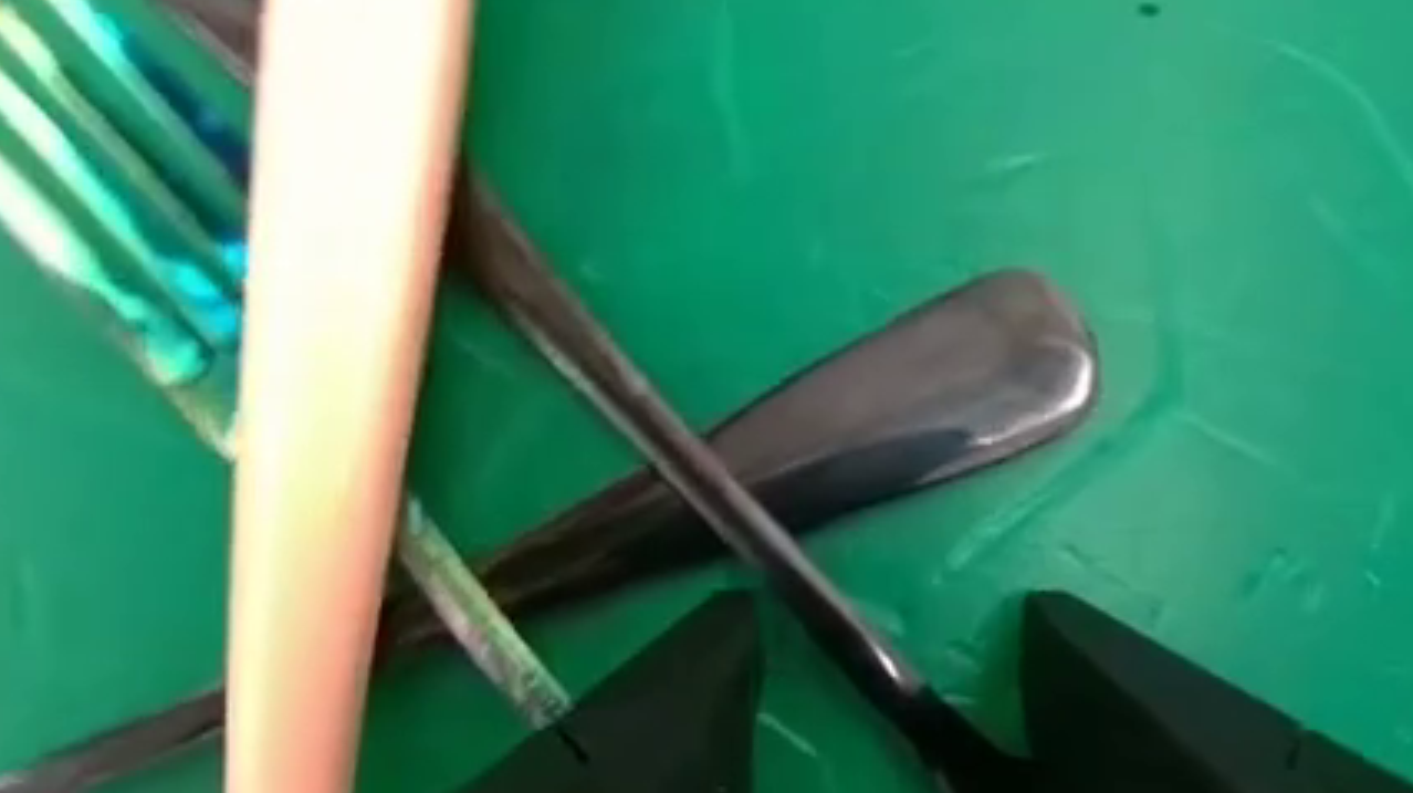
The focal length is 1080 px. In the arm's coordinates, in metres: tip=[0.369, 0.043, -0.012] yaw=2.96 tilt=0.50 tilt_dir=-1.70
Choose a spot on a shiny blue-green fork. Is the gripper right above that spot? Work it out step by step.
Shiny blue-green fork: pixel (67, 137)
Spot straight below the gripper: (892, 636)
Error right in the picture ≈ -0.080 m
Error up in the picture ≈ 0.046 m
Picture right, in the arm's axes = (cos(yaw), sin(yaw)) = (cos(2.96), sin(2.96)) = (-0.984, 0.181)
Picture up, in the arm's axes = (-sin(yaw), cos(yaw)) = (-0.181, -0.984)
Move = error right · picture right + error up · picture up = -0.080 · (-0.984, 0.181) + 0.046 · (-0.181, -0.984) = (0.070, -0.060) m
Target = tip + move = (0.369, 0.043) + (0.070, -0.060) = (0.439, -0.017) m
Length of the move = √(0.070² + (-0.060)²) = 0.092 m
Lined up (within 0.02 m)? 0.092 ≥ 0.02, so no
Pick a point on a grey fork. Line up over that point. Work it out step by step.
Grey fork: pixel (711, 502)
Spot straight below the gripper: (892, 636)
Error right in the picture ≈ -0.017 m
Error up in the picture ≈ 0.012 m
Picture right, in the arm's axes = (cos(yaw), sin(yaw)) = (cos(2.96), sin(2.96)) = (-0.984, 0.181)
Picture up, in the arm's axes = (-sin(yaw), cos(yaw)) = (-0.181, -0.984)
Move = error right · picture right + error up · picture up = -0.017 · (-0.984, 0.181) + 0.012 · (-0.181, -0.984) = (0.015, -0.015) m
Target = tip + move = (0.369, 0.043) + (0.015, -0.015) = (0.384, 0.028) m
Length of the move = √(0.015² + (-0.015)²) = 0.021 m
Lined up before moving (within 0.02 m)? 0.021 ≥ 0.02, so no
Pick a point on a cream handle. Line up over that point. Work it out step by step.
Cream handle: pixel (343, 320)
Spot straight below the gripper: (892, 636)
Error right in the picture ≈ -0.044 m
Error up in the picture ≈ 0.024 m
Picture right, in the arm's axes = (cos(yaw), sin(yaw)) = (cos(2.96), sin(2.96)) = (-0.984, 0.181)
Picture up, in the arm's axes = (-sin(yaw), cos(yaw)) = (-0.181, -0.984)
Move = error right · picture right + error up · picture up = -0.044 · (-0.984, 0.181) + 0.024 · (-0.181, -0.984) = (0.039, -0.032) m
Target = tip + move = (0.369, 0.043) + (0.039, -0.032) = (0.408, 0.011) m
Length of the move = √(0.039² + (-0.032)²) = 0.050 m
Lined up before moving (within 0.02 m)? 0.050 ≥ 0.02, so no
